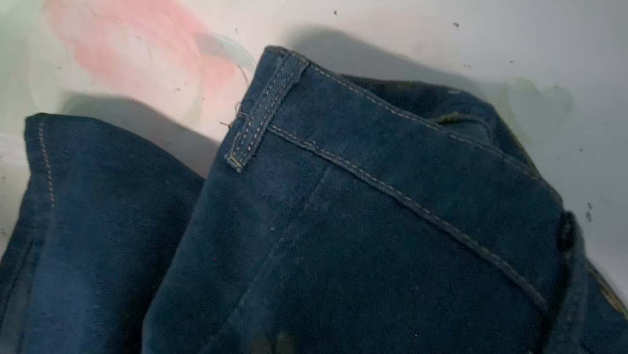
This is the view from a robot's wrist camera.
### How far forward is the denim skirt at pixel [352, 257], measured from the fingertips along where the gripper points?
1.6 in

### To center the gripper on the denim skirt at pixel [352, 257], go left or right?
right

